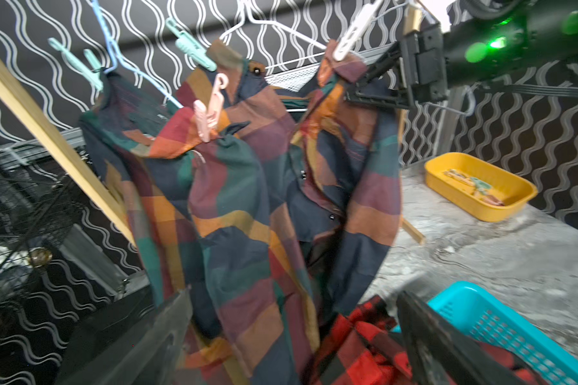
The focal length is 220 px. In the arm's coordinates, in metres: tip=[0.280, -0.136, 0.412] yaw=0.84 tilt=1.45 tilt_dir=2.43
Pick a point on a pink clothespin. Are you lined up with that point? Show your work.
Pink clothespin: at (207, 116)
Where the gripper would land if lowered straight down: below the picture
Gap right in the picture: about -0.090 m
Gap up in the picture: about 0.176 m
Picture right, in the arm's axes = (cos(yaw), sin(yaw)) = (cos(0.84), sin(0.84)) = (0.667, 0.745)
Picture up, in the arm's axes = (-sin(yaw), cos(yaw)) = (-0.745, 0.667)
Move = gap right * picture right + gap up * picture up = -0.090 * (0.667, 0.745) + 0.176 * (-0.745, 0.667) = (-0.191, 0.050) m
Target = tip + move = (0.280, -0.136) + (-0.191, 0.050) = (0.089, -0.086) m
Length of the move = sqrt((-0.191)^2 + 0.050^2) = 0.197 m
Lined up (within 0.02 m)? 0.197 >= 0.02, so no
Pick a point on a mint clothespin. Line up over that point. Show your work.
Mint clothespin: at (188, 44)
Where the gripper would land if lowered straight down: below the picture
Gap right in the picture: about -0.135 m
Gap up in the picture: about 0.293 m
Picture right, in the arm's axes = (cos(yaw), sin(yaw)) = (cos(0.84), sin(0.84)) = (0.667, 0.745)
Picture up, in the arm's axes = (-sin(yaw), cos(yaw)) = (-0.745, 0.667)
Move = gap right * picture right + gap up * picture up = -0.135 * (0.667, 0.745) + 0.293 * (-0.745, 0.667) = (-0.308, 0.095) m
Target = tip + move = (0.280, -0.136) + (-0.308, 0.095) = (-0.028, -0.041) m
Length of the move = sqrt((-0.308)^2 + 0.095^2) = 0.322 m
Lined up before the move (within 0.02 m)? 0.322 >= 0.02, so no
